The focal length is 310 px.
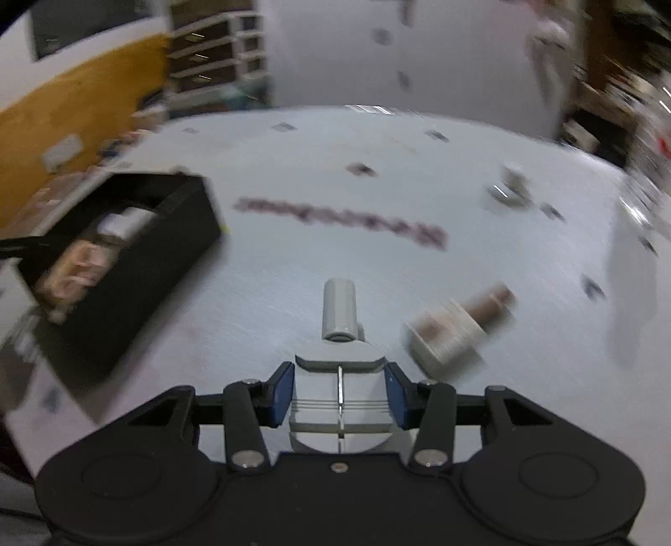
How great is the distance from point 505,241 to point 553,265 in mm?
53

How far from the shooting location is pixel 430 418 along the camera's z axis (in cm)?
7.3

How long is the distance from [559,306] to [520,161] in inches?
10.89

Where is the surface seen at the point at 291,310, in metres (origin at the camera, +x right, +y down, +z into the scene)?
(-0.038, 0.015, 0.231)

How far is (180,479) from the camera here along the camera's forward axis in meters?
0.045

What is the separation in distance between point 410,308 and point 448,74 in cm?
105.5

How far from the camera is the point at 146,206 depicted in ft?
1.037

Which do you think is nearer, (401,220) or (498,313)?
(498,313)

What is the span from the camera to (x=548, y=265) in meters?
0.244

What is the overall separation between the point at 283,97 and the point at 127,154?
809mm

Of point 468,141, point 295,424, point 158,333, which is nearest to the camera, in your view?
point 295,424

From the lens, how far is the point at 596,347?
18.3cm

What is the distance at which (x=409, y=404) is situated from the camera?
94mm

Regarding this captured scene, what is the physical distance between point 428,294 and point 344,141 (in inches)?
12.23

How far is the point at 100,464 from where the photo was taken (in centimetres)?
4.2

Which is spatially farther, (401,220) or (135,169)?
(135,169)

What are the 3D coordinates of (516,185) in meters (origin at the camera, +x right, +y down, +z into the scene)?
(0.196, -0.118, 0.297)

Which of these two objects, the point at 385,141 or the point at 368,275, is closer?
the point at 368,275

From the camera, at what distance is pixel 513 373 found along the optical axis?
7.16 inches

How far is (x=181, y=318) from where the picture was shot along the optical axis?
232 mm

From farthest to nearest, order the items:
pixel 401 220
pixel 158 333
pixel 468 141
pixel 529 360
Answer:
pixel 468 141 > pixel 401 220 > pixel 158 333 > pixel 529 360

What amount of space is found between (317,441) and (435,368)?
0.309 feet

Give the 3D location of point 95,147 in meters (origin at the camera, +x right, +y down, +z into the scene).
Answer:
(-1.030, -0.598, 0.891)
